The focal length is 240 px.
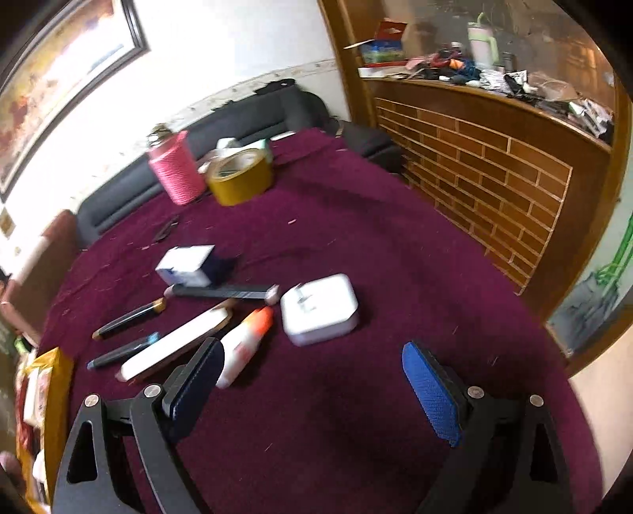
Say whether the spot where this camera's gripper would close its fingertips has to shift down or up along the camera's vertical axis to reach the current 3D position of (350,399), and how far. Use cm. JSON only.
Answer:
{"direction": "down", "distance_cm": 4.8}

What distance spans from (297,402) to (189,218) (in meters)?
0.368

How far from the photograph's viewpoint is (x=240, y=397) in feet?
0.541

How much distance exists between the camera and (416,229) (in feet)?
0.748

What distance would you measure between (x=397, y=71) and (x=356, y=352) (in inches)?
45.22

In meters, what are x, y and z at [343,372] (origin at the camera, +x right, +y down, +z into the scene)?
(0.021, 0.070, 0.162)

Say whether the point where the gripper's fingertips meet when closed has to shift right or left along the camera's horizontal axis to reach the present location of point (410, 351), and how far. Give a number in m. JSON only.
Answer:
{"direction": "right", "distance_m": 0.044}

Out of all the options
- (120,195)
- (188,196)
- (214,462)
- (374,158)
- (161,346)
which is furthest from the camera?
(120,195)

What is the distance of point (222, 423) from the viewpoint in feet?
0.499

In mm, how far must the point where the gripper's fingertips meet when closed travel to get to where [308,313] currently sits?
47

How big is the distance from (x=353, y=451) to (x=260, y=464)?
0.065 meters

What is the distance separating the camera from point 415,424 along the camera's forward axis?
0.402ft

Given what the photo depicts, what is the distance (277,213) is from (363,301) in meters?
0.183

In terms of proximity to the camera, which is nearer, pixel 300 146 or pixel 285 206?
pixel 285 206

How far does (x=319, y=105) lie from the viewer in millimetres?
1230

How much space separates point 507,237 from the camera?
1.973 feet

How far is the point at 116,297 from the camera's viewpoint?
0.304m

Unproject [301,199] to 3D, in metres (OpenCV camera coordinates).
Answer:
(-0.015, -0.101, 0.323)

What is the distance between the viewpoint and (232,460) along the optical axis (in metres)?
0.131

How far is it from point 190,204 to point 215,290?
288mm

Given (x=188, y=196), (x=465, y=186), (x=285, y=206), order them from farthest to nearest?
(x=465, y=186), (x=188, y=196), (x=285, y=206)

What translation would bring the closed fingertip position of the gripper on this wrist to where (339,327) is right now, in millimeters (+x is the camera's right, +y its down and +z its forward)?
(18, 3, 45)

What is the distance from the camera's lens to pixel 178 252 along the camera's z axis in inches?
10.26

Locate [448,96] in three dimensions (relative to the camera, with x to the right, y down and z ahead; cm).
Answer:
(43.0, -56.2, 52.9)

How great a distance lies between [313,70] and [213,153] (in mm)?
1386

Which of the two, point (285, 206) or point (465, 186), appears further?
point (465, 186)

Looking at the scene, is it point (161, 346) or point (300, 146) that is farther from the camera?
point (300, 146)
